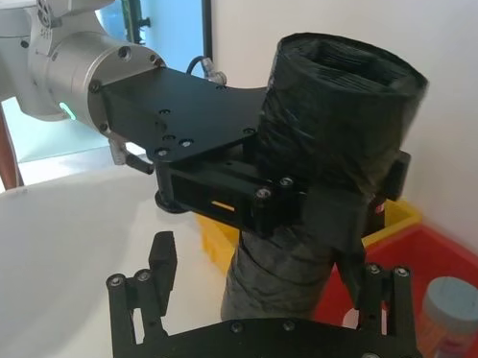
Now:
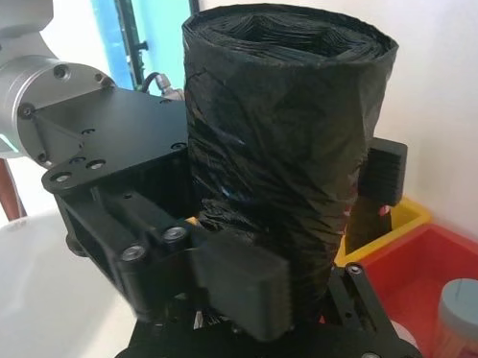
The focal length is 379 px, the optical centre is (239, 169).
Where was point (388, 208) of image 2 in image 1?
[383, 207]
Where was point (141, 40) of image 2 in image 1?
[144, 17]
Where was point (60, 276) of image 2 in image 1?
[63, 247]
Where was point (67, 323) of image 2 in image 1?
[71, 292]
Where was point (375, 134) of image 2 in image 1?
hidden
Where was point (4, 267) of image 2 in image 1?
[6, 233]
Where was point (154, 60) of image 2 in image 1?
[155, 37]
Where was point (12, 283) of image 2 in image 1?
[15, 249]
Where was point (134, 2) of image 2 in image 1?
out of view
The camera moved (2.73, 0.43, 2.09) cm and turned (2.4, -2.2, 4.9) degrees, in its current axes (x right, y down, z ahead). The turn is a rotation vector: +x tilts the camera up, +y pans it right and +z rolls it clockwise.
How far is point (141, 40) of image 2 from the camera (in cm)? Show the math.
In image 1: (144, 17)
Lens distortion: small
Without the rotation = (144, 17) rotated by (-2.4, 2.2, -4.9) degrees = (149, 44)
Disparity in x = 149 - 141 = 8 px, too small to triangulate
Depth by eye ~ 147.2 cm
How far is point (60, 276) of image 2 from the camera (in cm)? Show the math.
In image 1: (63, 247)
Lens distortion: small
Without the rotation = (63, 247) rotated by (-2.4, 2.2, -4.9) degrees = (87, 276)
Disparity in x = 87 - 60 = 27 px
Pixels from centre = 87 - 239 = -152 px
Depth = (focal length * move right - pixels from centre * move ahead) / disparity = (379 * 2.73 - (-152) * 2.09) / 27 = (1034.67 - (-317.68)) / 27 = 1352.35 / 27 = 50.1 cm
